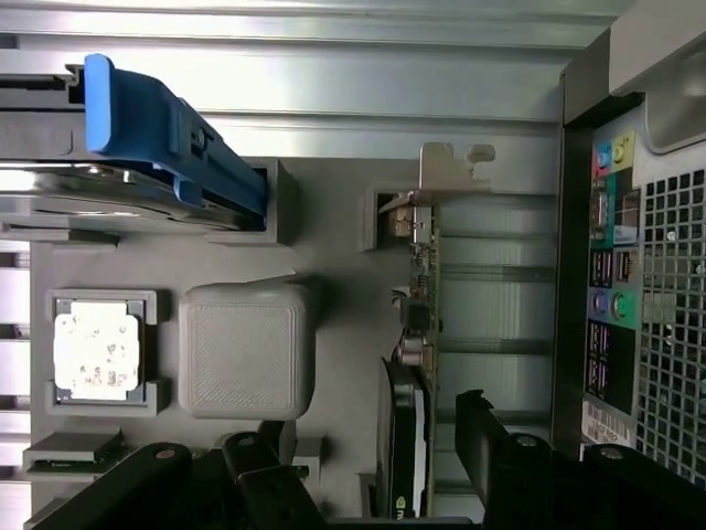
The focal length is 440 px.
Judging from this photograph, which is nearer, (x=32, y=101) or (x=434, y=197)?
(x=32, y=101)

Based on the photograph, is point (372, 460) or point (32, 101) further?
point (372, 460)

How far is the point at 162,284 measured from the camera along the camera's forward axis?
0.232 metres

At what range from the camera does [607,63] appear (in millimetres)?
182

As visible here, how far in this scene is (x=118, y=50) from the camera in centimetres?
23.8

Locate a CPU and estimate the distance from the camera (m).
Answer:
(95, 353), 0.218 m

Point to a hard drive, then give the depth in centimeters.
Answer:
[100, 188], 9.5 centimeters

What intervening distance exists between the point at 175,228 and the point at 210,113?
0.082m

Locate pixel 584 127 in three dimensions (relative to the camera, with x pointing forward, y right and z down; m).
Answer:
(0.216, 0.116, -0.072)

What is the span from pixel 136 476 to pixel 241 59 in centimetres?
21.8

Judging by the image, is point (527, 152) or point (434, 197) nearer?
point (434, 197)

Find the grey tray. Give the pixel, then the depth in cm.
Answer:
(332, 254), 23.3 cm

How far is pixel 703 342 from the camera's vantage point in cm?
14.8

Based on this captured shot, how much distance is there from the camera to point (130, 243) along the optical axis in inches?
9.14

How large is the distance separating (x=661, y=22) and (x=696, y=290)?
9.5 cm

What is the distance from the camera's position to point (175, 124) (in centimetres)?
8.7

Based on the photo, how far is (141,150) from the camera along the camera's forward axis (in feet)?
0.262

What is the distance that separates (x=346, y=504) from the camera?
23.6 cm

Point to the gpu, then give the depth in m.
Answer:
[421, 320], 0.161 m

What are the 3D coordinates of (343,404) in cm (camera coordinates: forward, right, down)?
(23.4, -0.4, 7.2)

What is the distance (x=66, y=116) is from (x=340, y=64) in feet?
0.596
